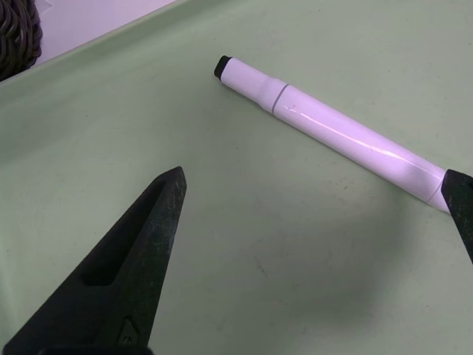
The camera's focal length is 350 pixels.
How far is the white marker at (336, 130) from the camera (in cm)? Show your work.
Real size: about 1.5 cm
Opposite edges: (328, 146), (345, 115)
Apparent size = sqrt((345 - 328)^2 + (146 - 115)^2) = 35 px
Depth = focal length * real size / apparent size = 350 * 1.5 / 35 = 15.0 cm
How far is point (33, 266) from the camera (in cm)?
19.9
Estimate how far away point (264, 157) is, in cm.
17.6
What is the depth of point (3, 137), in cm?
20.7
